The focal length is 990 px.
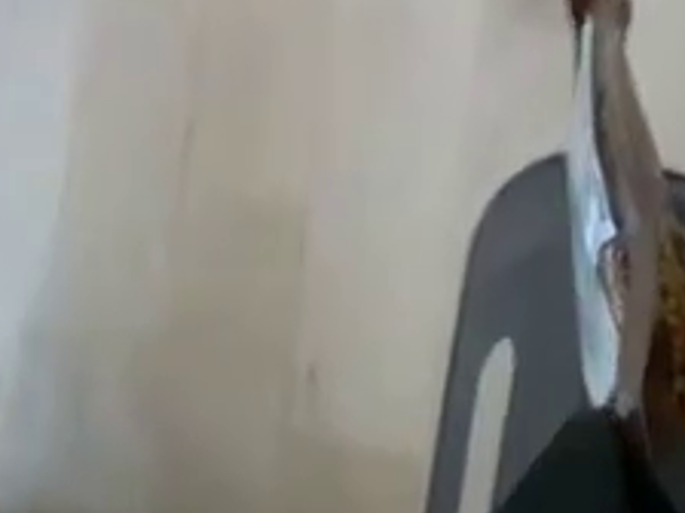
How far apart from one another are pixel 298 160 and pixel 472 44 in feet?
0.212

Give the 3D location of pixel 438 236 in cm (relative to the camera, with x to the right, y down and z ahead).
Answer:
(2.9, -0.6, 28.5)

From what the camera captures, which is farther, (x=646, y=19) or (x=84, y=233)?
(x=84, y=233)

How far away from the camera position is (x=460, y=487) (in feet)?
0.922

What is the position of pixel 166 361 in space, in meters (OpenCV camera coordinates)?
(-0.055, 0.034, 0.333)

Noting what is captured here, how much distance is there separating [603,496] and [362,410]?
220 millimetres

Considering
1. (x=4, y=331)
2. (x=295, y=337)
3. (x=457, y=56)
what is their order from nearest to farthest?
(x=457, y=56) → (x=295, y=337) → (x=4, y=331)

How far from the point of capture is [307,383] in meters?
0.306

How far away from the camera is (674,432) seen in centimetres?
9.5

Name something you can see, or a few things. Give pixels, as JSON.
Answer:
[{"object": "thin brown-orange packet", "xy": [613, 190]}]

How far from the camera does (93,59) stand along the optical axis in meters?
0.347

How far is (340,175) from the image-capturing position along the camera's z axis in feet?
0.986

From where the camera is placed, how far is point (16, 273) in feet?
1.193

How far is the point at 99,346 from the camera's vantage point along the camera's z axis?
1.136ft

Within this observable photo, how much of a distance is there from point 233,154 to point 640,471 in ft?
0.810

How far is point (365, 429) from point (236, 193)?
8.4cm

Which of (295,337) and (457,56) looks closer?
(457,56)

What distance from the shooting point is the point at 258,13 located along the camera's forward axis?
31.5cm
